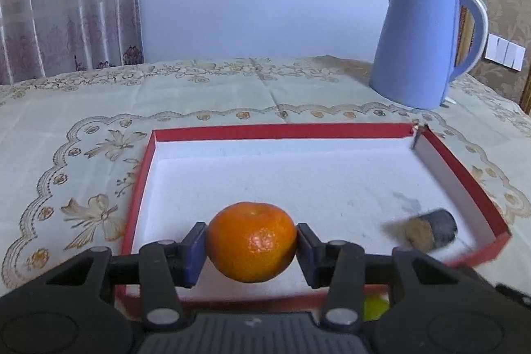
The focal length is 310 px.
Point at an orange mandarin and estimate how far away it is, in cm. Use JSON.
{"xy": [252, 242], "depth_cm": 12.5}
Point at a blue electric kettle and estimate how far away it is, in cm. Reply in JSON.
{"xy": [424, 43], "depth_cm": 43.0}
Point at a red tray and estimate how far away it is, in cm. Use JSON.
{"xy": [278, 131], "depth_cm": 32.0}
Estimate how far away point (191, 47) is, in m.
1.189
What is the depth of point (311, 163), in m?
0.319
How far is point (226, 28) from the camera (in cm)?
111.4
